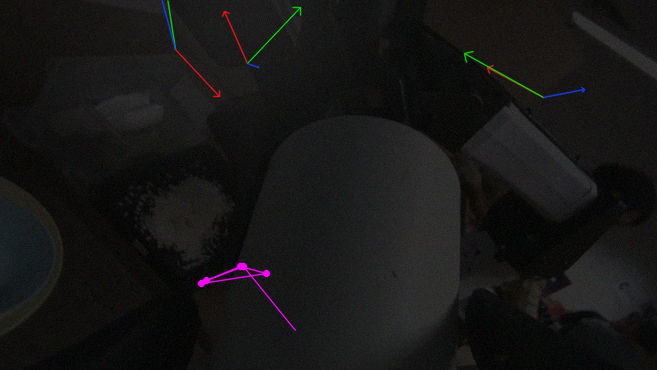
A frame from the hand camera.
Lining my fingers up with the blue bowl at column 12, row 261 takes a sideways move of 11.7 inches left.
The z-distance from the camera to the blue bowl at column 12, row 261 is 12.1 inches.
